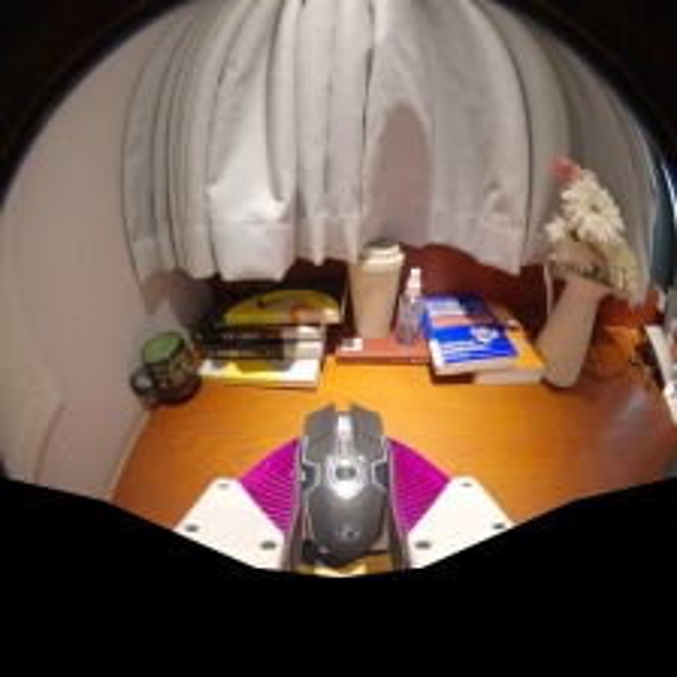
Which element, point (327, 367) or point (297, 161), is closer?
point (297, 161)

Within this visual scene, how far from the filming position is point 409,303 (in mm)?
402

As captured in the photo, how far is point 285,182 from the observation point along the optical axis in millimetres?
253

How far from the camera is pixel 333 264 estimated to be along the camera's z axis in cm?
53.0

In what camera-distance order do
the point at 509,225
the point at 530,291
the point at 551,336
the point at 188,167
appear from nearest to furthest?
the point at 188,167
the point at 509,225
the point at 551,336
the point at 530,291

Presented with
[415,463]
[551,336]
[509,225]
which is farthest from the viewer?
[551,336]

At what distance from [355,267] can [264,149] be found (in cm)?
22.1

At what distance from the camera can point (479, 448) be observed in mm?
302

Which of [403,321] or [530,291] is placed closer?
[403,321]

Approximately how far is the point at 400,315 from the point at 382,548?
13.40 inches

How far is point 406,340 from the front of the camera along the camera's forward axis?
0.443 metres

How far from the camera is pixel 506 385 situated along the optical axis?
38.8 centimetres

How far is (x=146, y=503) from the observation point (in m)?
0.230

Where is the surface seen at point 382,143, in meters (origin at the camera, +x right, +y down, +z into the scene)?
(0.054, -0.245, 0.264)

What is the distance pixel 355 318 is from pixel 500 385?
0.287 meters

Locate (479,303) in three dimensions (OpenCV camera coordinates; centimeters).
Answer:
(29.0, -7.0, 49.2)

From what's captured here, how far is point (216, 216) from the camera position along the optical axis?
269 millimetres

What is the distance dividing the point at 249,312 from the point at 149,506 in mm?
367

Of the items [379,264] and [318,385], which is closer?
[379,264]

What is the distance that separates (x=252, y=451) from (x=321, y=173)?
0.366m

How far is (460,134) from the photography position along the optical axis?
316 mm

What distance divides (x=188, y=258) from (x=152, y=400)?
10.53 inches

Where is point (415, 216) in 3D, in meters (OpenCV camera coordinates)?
(0.124, -0.197, 0.385)
